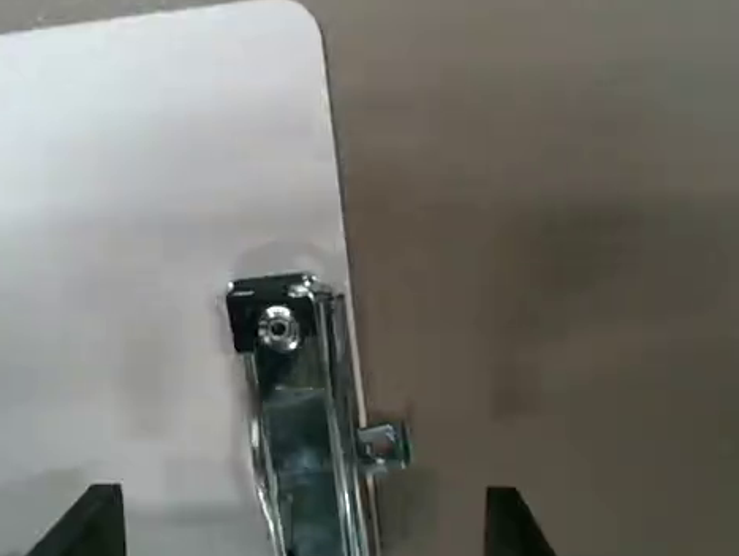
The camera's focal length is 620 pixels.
Depth of the shiny silver metal clip near (303,447) from the viewer? A rough figure will do. Reply in plain English.
The estimated depth of the shiny silver metal clip near (303,447) from the camera is 152 millimetres.
Estimate the distance from the camera to the spot at (483,365). A rough figure will do. Reply in plain English.
Relative to the camera, the spot at (483,365) sits at a depth of 157 millimetres.
So how far away from us is the spot at (247,518) in this picture? A rough figure will do. Reply in plain English.
The distance between the lens and the spot at (247,518) is 165 millimetres.
Tell me the distance from the viewpoint to the spot at (475,461). A rough figure will do. Reply in plain English.
The spot at (475,461) is at a depth of 163 millimetres.
How far is the spot at (421,51) from me, looking through this camera? A rough figure will do. Reply in plain English.
In camera coordinates, the spot at (421,51) has a depth of 140 millimetres.
distance from camera to the spot at (238,97)? A rough figure will do. Reply in plain English.
In camera coordinates, the spot at (238,97) has a depth of 140 millimetres.
i need the depth for the spot at (603,62)
A rough figure will do. Reply in plain English.
Along the camera's viewing axis, the spot at (603,62) is 142 millimetres out.
